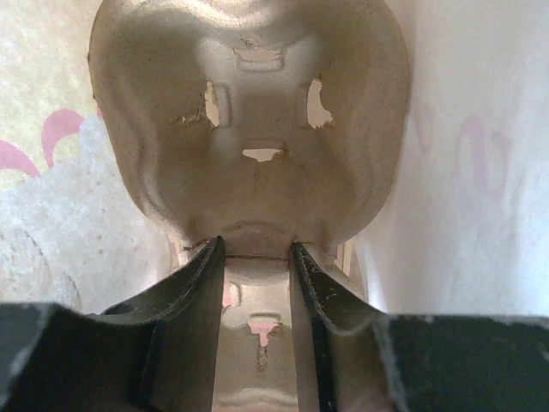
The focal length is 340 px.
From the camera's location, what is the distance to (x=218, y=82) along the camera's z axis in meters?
0.149

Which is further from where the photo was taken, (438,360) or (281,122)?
(281,122)

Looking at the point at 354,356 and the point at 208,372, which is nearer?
the point at 354,356

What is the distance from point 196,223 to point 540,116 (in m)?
0.163

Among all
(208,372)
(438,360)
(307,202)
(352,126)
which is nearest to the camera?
(438,360)

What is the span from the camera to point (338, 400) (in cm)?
6.2

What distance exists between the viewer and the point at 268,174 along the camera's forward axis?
16.1cm

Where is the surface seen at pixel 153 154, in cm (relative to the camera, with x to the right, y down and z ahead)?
(-5.1, -2.3, 14.2)

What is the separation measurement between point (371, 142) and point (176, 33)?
8.6 cm

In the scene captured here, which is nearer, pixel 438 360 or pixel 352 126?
pixel 438 360

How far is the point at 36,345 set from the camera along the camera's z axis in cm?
3.6

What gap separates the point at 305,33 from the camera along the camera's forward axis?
126 mm

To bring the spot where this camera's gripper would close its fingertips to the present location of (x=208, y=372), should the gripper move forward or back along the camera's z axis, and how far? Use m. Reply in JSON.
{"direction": "back", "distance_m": 0.038}

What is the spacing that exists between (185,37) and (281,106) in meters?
0.049

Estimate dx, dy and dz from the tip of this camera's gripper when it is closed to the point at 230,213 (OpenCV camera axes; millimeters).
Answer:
(-14, -15, 8)

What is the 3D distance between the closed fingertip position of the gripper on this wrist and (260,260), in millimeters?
12

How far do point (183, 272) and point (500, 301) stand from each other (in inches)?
7.19

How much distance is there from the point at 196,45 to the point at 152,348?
116mm

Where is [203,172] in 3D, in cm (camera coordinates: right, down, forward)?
(-3.3, -1.7, 16.1)

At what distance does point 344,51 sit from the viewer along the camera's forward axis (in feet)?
0.415

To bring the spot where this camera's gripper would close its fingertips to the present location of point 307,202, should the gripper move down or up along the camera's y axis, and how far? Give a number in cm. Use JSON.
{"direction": "up", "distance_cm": 2.0}

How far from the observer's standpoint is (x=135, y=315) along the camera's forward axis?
0.068 m

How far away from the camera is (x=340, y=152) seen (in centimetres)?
14.4

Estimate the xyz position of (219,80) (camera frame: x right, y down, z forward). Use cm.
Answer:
(-2.4, -5.7, 14.8)

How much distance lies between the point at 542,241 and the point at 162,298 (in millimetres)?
184

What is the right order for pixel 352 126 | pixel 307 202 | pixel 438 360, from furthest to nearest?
1. pixel 307 202
2. pixel 352 126
3. pixel 438 360

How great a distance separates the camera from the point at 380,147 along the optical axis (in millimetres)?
136
